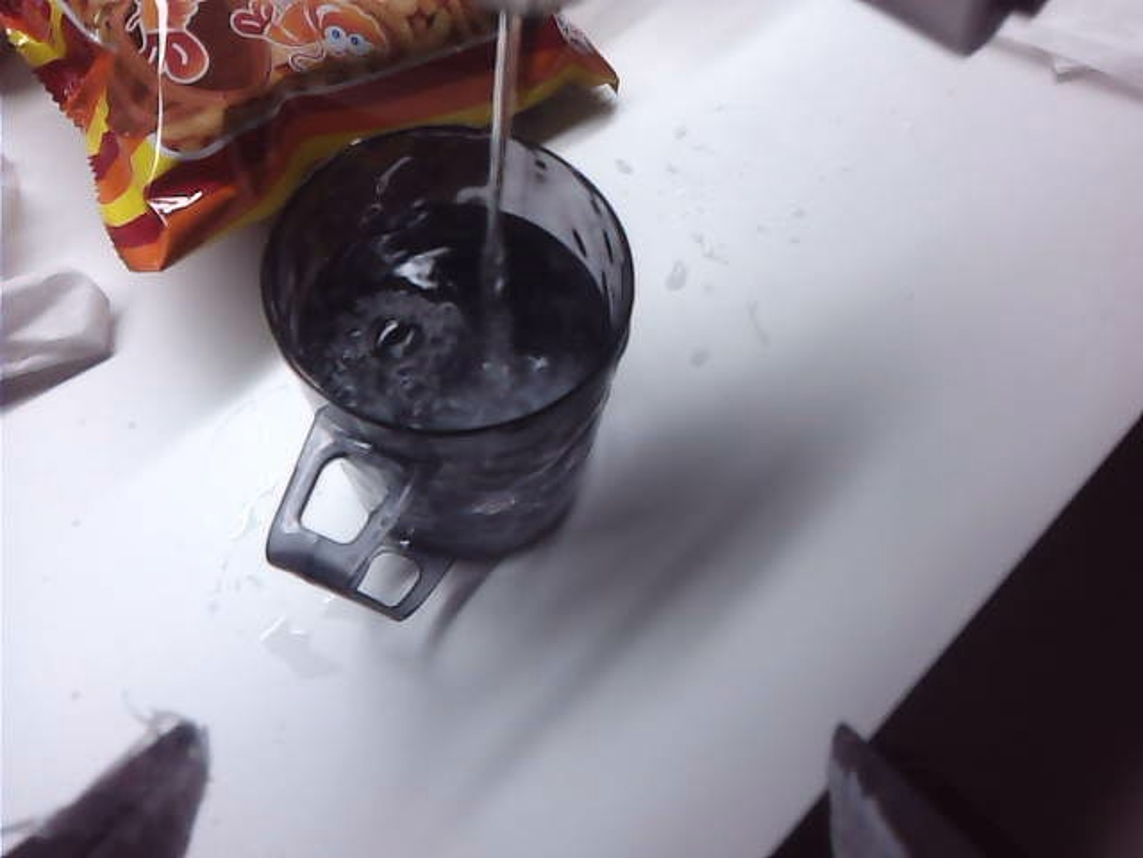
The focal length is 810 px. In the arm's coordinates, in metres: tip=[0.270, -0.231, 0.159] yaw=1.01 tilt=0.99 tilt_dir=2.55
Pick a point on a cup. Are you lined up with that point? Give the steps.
Cup: pixel (477, 492)
Going straight down, the gripper lands at: (524, 812)
Offset right in the picture ≈ -0.013 m
Offset up in the picture ≈ 0.062 m
Picture right, in the arm's axes = (cos(yaw), sin(yaw)) = (cos(1.01), sin(1.01)) = (0.532, 0.847)
Picture up, in the arm's axes = (-sin(yaw), cos(yaw)) = (-0.847, 0.532)
Move = offset right * picture right + offset up * picture up = -0.013 * (0.532, 0.847) + 0.062 * (-0.847, 0.532) = (-0.059, 0.022) m
Goal = tip + move = (0.270, -0.231) + (-0.059, 0.022) = (0.211, -0.209) m
Distance to move = sqrt((-0.059)^2 + 0.022^2) = 0.063 m
Lined up (within 0.02 m)? 0.063 >= 0.02, so no
